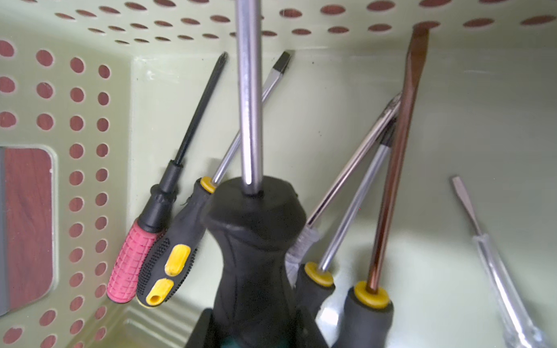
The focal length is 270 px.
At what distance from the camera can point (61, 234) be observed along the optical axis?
0.473 feet

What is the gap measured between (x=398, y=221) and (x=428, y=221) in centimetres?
1.1

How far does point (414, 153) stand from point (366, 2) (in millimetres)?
62

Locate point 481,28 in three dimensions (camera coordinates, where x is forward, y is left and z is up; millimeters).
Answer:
(94, -66, 45)

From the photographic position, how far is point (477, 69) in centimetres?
10.9

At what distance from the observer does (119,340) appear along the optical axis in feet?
0.615

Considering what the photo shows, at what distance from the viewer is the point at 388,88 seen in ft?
0.393

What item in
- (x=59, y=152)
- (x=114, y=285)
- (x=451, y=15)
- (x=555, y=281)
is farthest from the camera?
(x=114, y=285)

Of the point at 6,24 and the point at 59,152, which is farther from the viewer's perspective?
the point at 59,152

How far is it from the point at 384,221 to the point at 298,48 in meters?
0.082

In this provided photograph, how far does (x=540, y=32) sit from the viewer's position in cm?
9.2

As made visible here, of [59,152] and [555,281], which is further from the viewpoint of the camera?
[59,152]

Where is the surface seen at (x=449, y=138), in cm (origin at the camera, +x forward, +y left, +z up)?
(11.5, -6.8, 1.4)

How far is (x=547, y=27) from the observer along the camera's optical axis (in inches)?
3.53

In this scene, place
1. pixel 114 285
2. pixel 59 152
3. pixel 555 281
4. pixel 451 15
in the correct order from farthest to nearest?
pixel 114 285
pixel 59 152
pixel 555 281
pixel 451 15

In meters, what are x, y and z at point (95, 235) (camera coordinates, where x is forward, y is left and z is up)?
(0.163, 0.115, -0.036)

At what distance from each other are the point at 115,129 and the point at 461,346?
0.685 ft

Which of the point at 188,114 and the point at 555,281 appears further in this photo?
the point at 188,114

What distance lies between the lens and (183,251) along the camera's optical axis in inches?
5.99

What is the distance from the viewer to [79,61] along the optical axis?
0.139 metres

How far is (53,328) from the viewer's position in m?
0.147

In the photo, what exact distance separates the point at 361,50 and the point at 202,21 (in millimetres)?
69

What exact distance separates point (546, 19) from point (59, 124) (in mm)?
202
